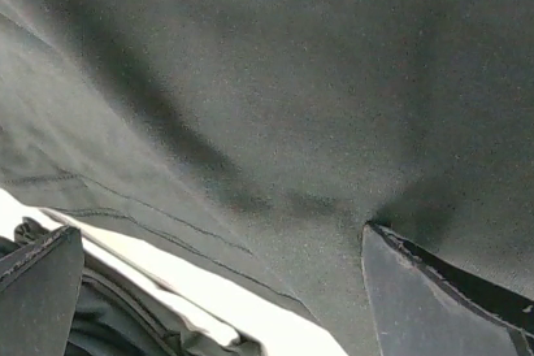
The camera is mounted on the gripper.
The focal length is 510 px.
Q: Quick check: fingertips to the black cloth near (224, 98), along the approach axis, how far (millimetres)?
A: I'd say 21 millimeters.
